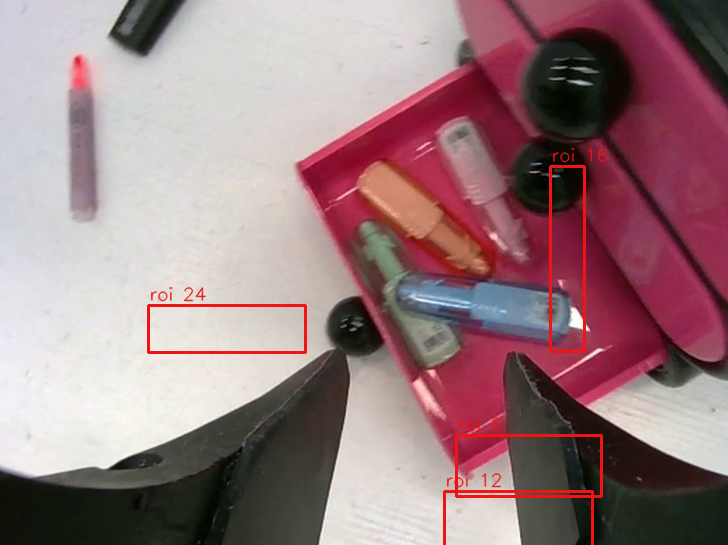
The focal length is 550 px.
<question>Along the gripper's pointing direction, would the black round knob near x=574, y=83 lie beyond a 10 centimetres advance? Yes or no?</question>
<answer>No</answer>
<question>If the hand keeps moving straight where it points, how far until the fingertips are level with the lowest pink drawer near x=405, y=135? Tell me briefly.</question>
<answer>Something like 17.2 centimetres.</answer>
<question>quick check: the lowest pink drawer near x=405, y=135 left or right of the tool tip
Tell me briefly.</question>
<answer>My answer: left.</answer>
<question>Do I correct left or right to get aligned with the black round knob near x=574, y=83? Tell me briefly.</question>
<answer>Right, as far as I can tell.</answer>
